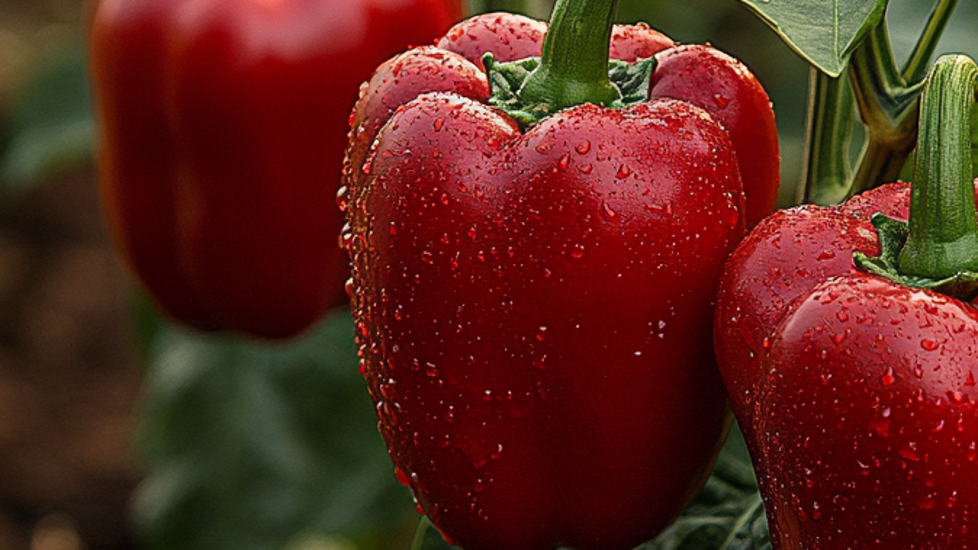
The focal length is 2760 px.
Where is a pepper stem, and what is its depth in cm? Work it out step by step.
Location: (946, 177)
Edges: (942, 276), (949, 55)
Size in the image = sqrt((949 - 942)^2 + (276 - 55)^2) = 221 px
True size: about 3.9 cm
Depth = focal length * true size / size in the image = 2760 * 3.9 / 221 = 48.7 cm
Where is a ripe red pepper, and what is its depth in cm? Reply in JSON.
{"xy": [965, 438], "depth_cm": 48.0}
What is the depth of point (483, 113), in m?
0.519
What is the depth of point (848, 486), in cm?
48.3
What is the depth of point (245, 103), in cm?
69.6
